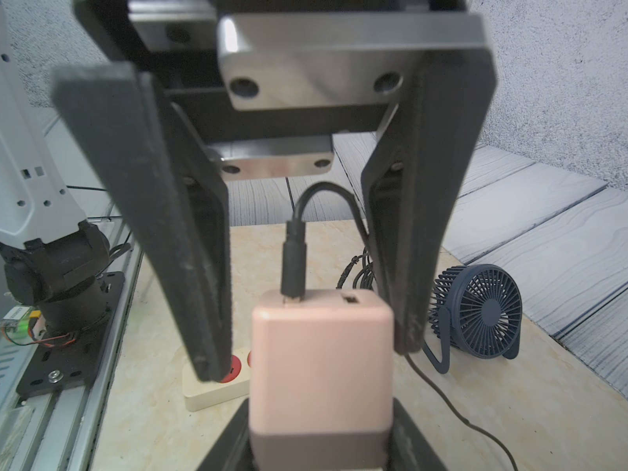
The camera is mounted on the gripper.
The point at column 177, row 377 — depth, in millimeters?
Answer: 329 mm
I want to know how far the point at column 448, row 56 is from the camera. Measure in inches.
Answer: 2.5 in
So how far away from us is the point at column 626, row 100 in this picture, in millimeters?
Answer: 388 mm
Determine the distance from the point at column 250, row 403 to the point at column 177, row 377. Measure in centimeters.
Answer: 32.4 cm
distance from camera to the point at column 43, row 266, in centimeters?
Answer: 29.3 cm
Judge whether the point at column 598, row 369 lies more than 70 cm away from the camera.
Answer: No
